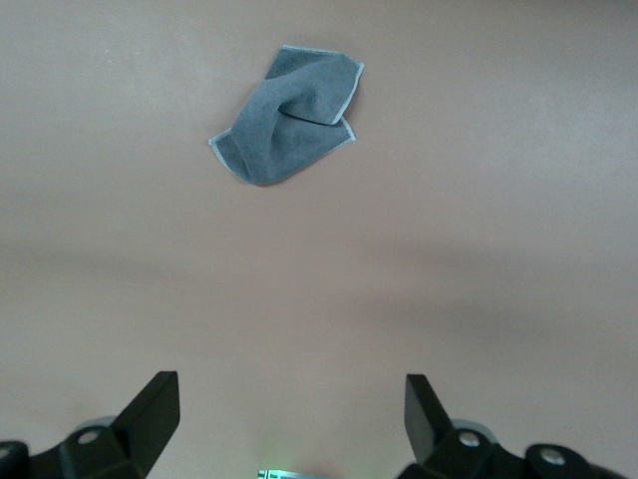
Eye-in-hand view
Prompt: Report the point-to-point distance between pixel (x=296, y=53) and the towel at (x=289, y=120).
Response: 3.5 in

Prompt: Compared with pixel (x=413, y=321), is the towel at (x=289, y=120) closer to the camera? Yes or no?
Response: Yes

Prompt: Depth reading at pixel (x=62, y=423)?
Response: 25.6 in

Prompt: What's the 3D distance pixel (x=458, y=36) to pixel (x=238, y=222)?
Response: 15.4 in

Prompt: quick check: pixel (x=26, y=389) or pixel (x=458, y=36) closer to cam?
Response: Pixel (x=458, y=36)

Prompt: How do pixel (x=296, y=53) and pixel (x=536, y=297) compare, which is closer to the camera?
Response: Pixel (x=296, y=53)

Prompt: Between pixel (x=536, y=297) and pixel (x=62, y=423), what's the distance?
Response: 31.7 in

